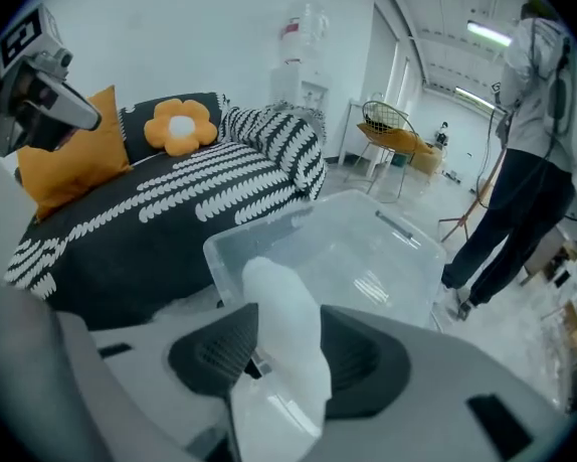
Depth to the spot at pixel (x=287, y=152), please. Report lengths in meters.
about 0.432 m
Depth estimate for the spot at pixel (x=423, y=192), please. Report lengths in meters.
about 1.639 m
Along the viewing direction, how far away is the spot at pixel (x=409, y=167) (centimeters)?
about 267.5 cm
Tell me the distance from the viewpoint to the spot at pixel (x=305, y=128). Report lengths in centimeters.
about 41.1 cm
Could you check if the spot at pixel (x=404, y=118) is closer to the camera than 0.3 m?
no
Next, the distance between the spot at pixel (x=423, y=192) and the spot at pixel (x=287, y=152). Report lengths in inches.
about 87.2 in
